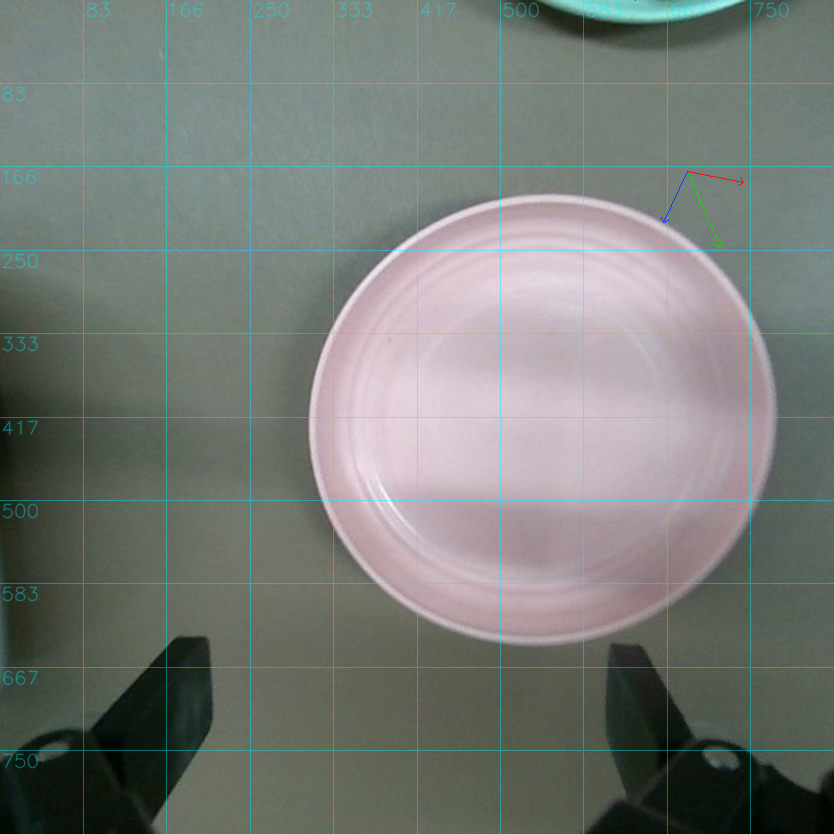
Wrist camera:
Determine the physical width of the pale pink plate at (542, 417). 20.3 centimetres or so.
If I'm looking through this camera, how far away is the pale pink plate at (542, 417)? Somewhere near 31.0 centimetres.
